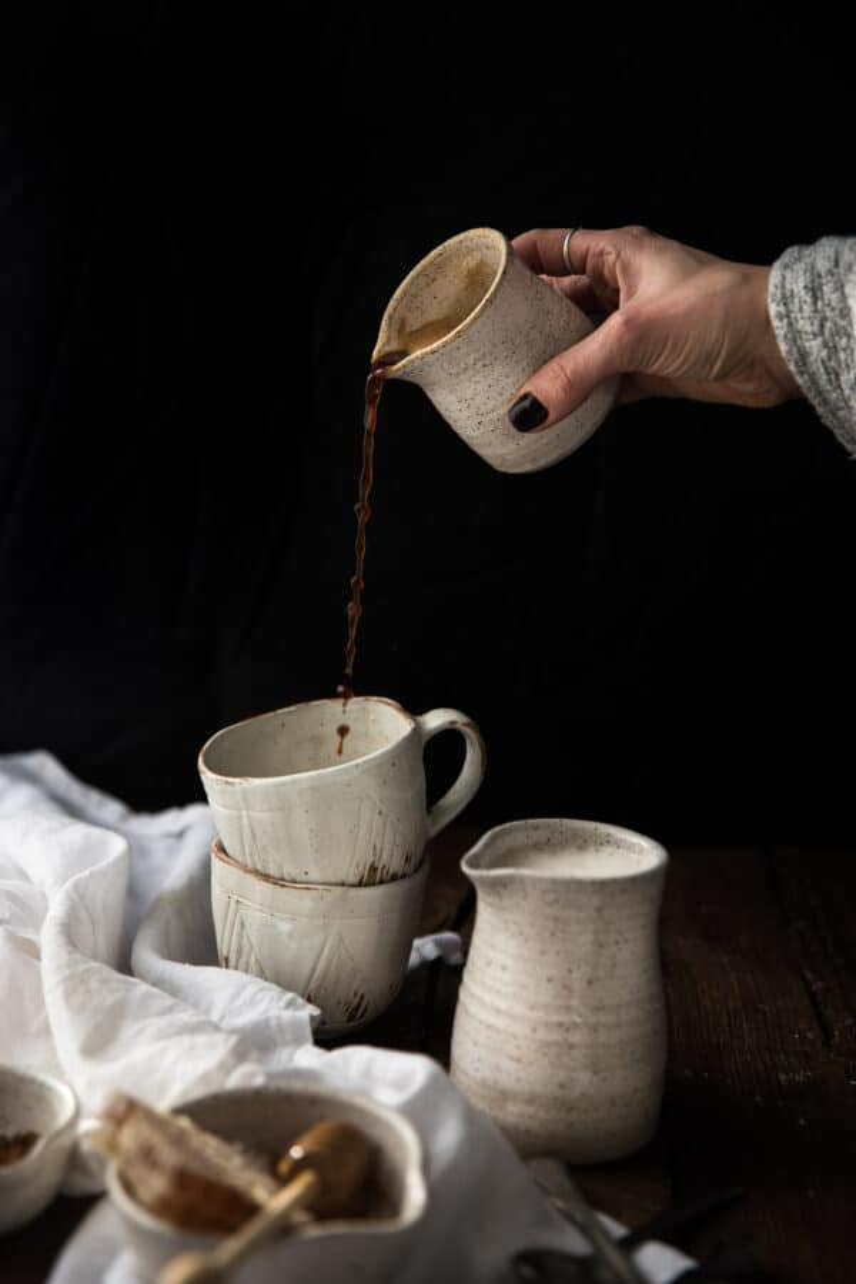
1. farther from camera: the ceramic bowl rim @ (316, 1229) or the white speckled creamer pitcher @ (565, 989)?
white speckled creamer pitcher
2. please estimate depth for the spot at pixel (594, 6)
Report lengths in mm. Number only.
1218
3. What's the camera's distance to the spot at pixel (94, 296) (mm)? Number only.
1278
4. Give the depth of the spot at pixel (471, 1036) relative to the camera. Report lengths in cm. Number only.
91.3
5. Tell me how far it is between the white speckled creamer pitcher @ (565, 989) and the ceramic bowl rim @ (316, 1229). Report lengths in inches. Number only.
6.9
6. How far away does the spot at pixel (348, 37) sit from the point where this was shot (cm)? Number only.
123.2
